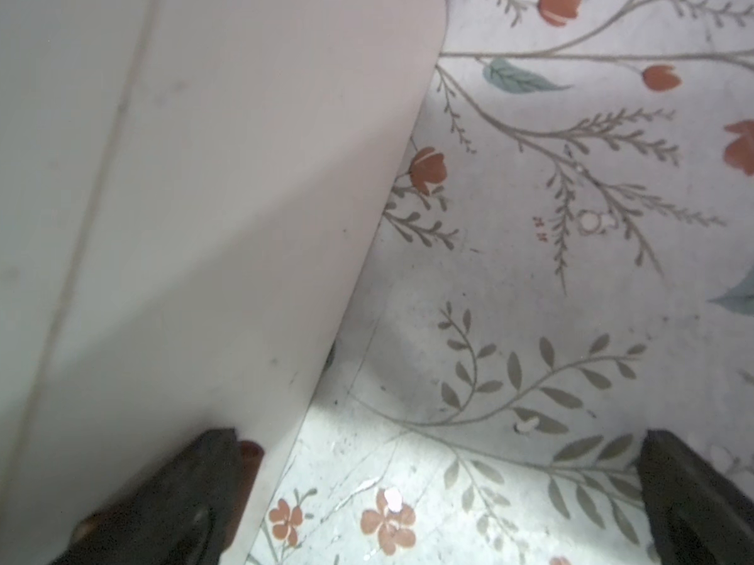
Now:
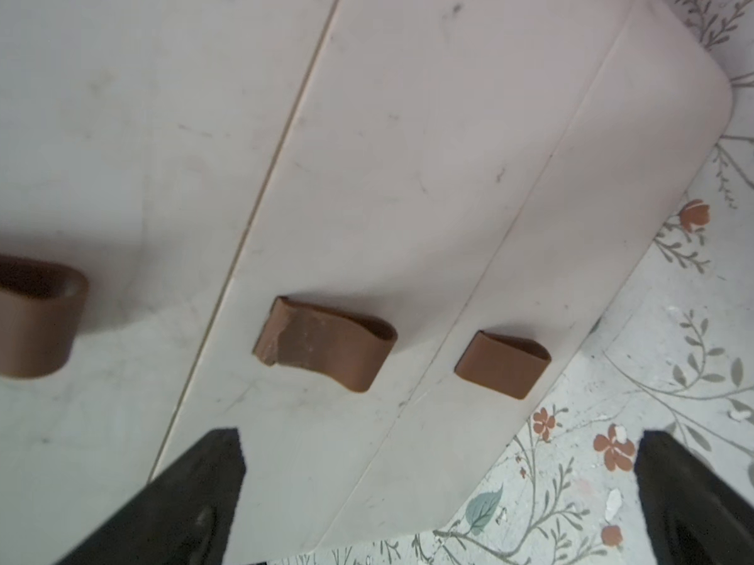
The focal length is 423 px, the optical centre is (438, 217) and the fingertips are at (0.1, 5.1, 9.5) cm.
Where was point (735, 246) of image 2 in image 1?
[483, 204]
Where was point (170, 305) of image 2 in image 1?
out of view
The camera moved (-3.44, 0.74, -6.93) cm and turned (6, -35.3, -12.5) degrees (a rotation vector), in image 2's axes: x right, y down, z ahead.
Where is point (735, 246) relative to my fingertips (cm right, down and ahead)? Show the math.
Same point in image 1: (483, 204)
Lens distortion: small
With the camera's turn undone = (483, 204) rotated by (-6, 35.3, 12.5) degrees = (806, 302)
Parallax in x = 806 - 735 = 71 px
Pixels from centre = 806 - 438 = 368 px
Depth = (focal length * move right - pixels from centre * move ahead) / parallax = (423 * (-3.44) - 368 * (-6.93)) / 71 = (-1455.12 - (-2550.24)) / 71 = 1095.12 / 71 = 15.4 cm
Right of the camera = (x - centre x) * depth / focal length = (735 - 438) * 15.4 / 423 = 10.8 cm
Down from the camera = (y - centre y) * depth / focal length = (246 - 217) * 15.4 / 423 = 1.1 cm
From the fingertips = (right, down, depth) - fingertips = (10.8, 1.1, 15.4) - (0.1, 5.1, 9.5) = (10.7, -4.0, 5.9) cm
Between the fingers? no
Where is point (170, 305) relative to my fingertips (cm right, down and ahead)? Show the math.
Same point in image 1: out of view, so can't triangulate
Depth by eye ~ 10.6 cm
Right of the camera = (x - centre x) * depth / focal length = (170 - 438) * 10.6 / 423 = -6.7 cm
Down from the camera = (y - centre y) * depth / focal length = (305 - 217) * 10.6 / 423 = 2.2 cm
From the fingertips = (right, down, depth) - fingertips = (-6.7, 2.2, 10.6) - (0.1, 5.1, 9.5) = (-6.8, -2.9, 1.1) cm
Between the fingers? no
